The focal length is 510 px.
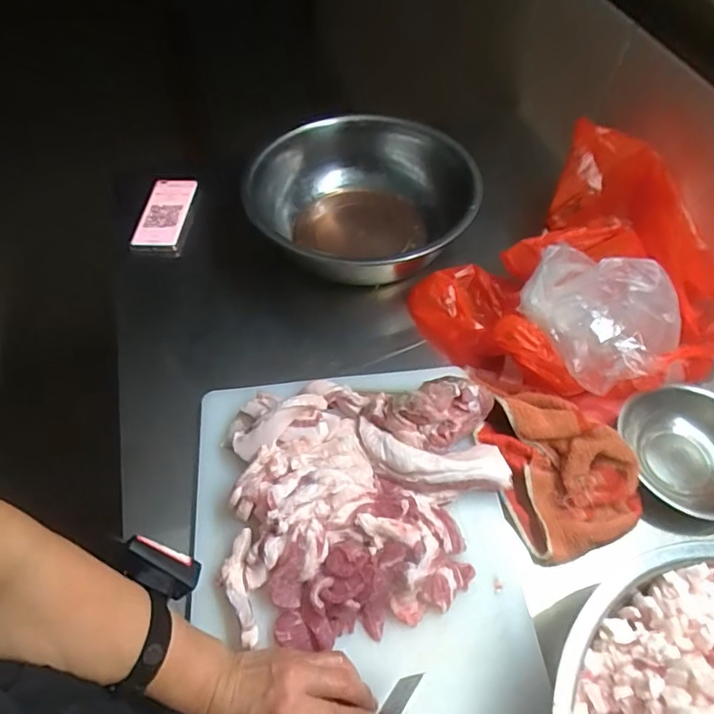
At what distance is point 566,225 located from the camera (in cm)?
67.3

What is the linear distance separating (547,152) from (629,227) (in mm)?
661

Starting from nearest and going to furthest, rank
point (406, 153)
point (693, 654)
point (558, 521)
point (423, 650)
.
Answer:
1. point (693, 654)
2. point (423, 650)
3. point (558, 521)
4. point (406, 153)

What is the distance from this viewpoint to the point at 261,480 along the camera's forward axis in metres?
0.537

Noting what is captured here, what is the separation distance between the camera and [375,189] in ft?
2.764

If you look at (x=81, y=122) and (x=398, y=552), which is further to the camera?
(x=81, y=122)

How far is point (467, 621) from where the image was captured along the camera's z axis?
0.500 m

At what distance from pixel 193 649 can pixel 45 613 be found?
12.9cm

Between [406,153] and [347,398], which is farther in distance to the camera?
[406,153]

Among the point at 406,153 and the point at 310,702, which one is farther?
the point at 406,153

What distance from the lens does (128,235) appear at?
79.8 centimetres

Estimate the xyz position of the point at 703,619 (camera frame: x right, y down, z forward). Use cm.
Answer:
(28.6, 21.6, 41.4)

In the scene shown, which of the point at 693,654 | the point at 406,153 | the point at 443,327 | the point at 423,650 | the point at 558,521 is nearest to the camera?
the point at 693,654

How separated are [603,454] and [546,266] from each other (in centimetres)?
21.8

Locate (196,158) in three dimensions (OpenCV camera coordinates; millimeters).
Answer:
(-255, -317, 828)

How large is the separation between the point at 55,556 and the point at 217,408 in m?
0.286

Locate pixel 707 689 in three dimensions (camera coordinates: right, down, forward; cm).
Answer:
(26.5, 25.1, 37.7)

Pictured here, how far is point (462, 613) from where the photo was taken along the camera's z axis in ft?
1.652

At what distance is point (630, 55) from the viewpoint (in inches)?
27.70

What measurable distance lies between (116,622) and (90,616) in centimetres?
1.8

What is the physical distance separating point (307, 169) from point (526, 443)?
1.732 ft

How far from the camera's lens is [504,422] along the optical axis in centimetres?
58.2

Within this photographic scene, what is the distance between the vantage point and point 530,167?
4.051 ft
